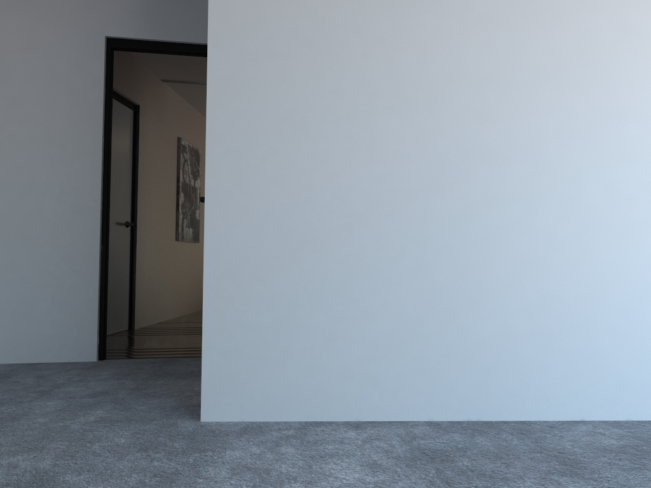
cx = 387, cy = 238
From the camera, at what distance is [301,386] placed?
88.7 inches

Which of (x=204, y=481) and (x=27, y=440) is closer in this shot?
(x=204, y=481)

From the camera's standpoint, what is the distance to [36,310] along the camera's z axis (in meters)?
3.48

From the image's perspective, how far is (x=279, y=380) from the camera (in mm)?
2249

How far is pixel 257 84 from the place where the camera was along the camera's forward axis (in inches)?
90.4

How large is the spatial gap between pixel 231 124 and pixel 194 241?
484cm

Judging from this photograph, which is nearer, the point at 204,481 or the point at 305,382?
the point at 204,481

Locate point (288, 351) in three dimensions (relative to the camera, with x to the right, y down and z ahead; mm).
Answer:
(-396, 457, 2256)

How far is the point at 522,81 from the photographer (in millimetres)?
2331

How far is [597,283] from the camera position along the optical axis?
231 cm

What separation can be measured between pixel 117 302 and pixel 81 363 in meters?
1.56

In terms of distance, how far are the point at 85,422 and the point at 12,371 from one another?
54.1 inches

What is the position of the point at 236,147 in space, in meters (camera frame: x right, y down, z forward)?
(-0.61, -0.37, 2.28)

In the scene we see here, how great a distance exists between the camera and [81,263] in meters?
3.54

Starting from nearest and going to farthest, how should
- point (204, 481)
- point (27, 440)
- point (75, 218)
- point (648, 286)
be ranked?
point (204, 481), point (27, 440), point (648, 286), point (75, 218)

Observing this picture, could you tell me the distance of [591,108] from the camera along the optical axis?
233 centimetres

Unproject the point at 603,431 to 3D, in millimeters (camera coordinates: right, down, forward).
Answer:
(826, 738, 2140)

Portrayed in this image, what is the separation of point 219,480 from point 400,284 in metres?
0.99

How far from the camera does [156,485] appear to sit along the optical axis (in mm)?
1602

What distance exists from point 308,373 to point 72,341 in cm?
209

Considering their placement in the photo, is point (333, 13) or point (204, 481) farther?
point (333, 13)

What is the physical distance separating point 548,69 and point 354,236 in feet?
3.51

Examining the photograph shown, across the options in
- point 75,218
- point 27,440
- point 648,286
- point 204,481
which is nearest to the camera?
point 204,481
